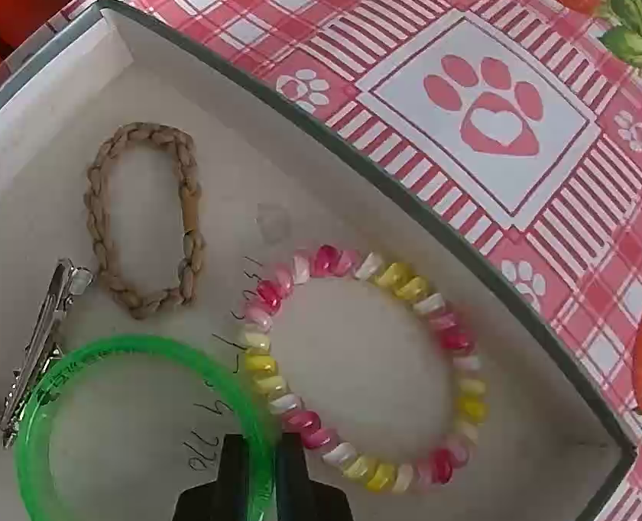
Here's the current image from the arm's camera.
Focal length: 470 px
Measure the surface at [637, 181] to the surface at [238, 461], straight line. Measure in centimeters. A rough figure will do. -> 17cm.
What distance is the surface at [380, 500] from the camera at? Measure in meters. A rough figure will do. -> 0.12m.
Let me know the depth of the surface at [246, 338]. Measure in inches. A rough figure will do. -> 5in.
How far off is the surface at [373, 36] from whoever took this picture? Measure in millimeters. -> 167mm.
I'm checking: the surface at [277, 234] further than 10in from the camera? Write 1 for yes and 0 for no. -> 0
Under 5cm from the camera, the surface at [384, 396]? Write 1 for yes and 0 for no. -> 0
